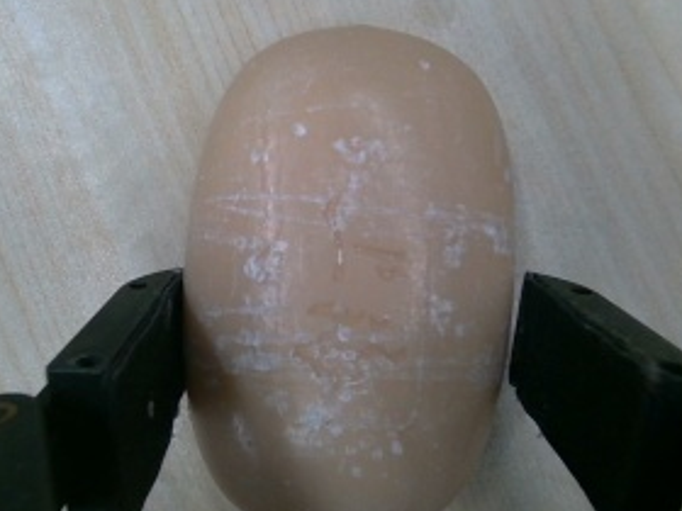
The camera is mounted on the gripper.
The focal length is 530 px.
The camera sees the soap bar at (349,276) at a depth of 7.3 cm.
The segment joining the soap bar at (349,276) and point (332,490) has a length of 3.1 cm.
The depth of point (464,276) is 7.7 cm.
